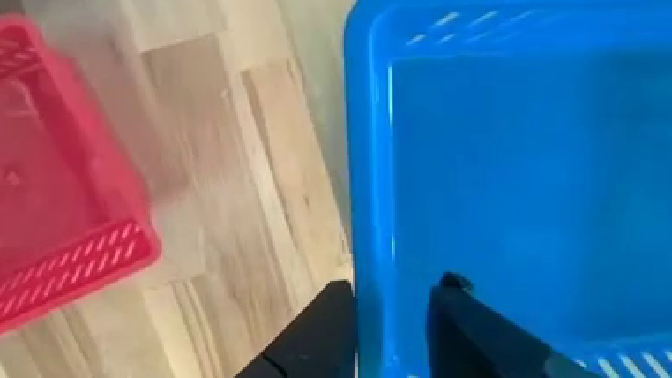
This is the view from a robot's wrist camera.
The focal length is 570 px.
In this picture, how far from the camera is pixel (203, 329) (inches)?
12.7 inches
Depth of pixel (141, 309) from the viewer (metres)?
0.316 metres
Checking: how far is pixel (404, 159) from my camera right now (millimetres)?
158 millimetres
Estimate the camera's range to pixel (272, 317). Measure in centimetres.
32.6 centimetres
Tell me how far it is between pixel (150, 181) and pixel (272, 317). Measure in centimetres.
10.2 centimetres
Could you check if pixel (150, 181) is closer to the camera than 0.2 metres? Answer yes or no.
No
